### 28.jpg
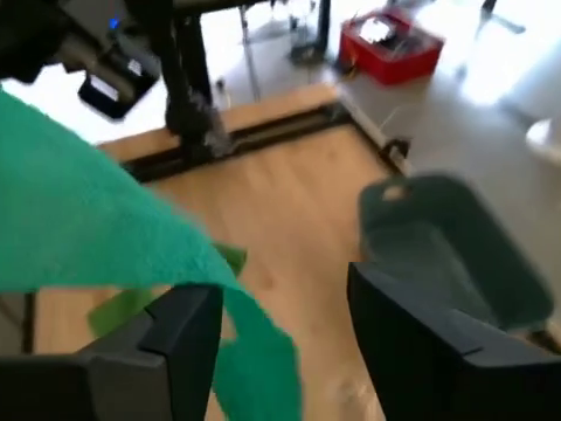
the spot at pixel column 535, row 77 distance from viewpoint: 2.39 meters
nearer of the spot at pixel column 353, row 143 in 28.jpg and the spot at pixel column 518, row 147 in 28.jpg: the spot at pixel column 353, row 143 in 28.jpg
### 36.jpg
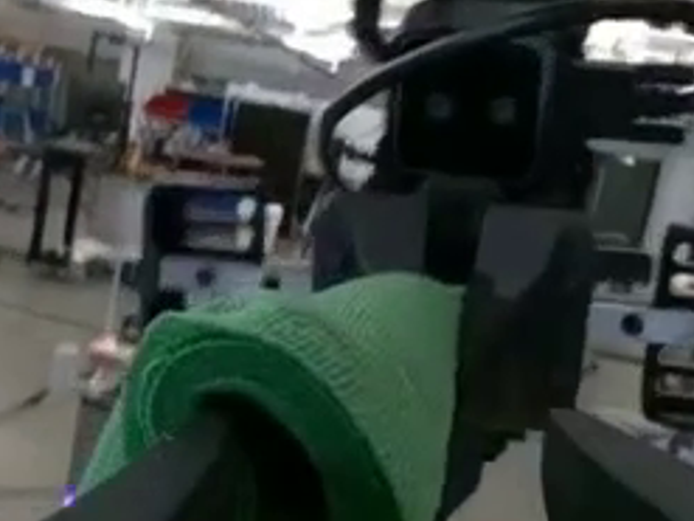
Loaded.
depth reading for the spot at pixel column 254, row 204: 0.28 meters
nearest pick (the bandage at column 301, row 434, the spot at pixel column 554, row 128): the bandage at column 301, row 434
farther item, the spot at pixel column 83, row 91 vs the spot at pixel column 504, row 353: the spot at pixel column 83, row 91
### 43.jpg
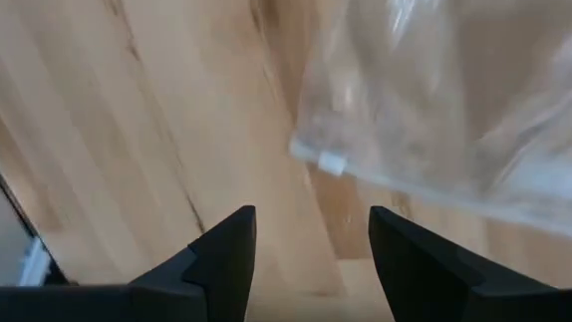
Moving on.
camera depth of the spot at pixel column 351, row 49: 0.16 meters
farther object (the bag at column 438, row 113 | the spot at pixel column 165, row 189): the spot at pixel column 165, row 189
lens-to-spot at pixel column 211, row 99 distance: 0.20 meters
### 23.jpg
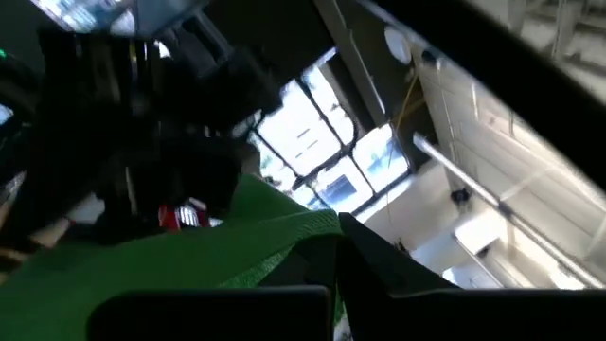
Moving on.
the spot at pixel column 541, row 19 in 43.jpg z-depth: 0.13 meters
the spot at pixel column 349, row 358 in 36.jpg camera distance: 0.11 meters
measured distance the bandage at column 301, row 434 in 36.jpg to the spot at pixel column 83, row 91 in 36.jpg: 5.58 meters
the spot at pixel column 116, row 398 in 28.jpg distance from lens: 0.04 meters
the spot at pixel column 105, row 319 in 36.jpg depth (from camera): 5.12 meters
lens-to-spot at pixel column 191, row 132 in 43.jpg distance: 0.21 meters
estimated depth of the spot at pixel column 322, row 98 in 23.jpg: 3.87 meters
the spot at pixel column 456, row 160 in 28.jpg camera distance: 1.94 meters
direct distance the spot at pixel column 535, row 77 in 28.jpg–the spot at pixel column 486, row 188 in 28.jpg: 1.07 meters
